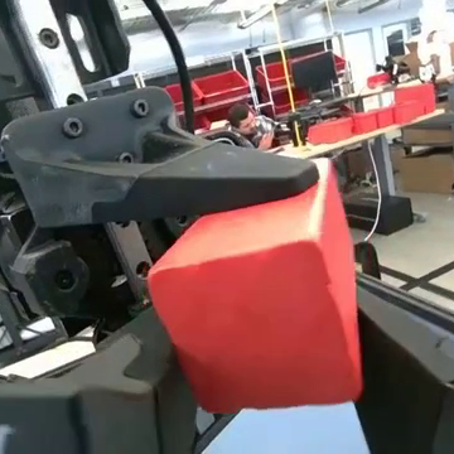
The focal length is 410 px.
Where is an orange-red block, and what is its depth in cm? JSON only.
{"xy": [254, 284], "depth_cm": 6.8}
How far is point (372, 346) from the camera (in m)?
0.085
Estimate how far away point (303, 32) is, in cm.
483.4
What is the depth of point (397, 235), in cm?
294.5
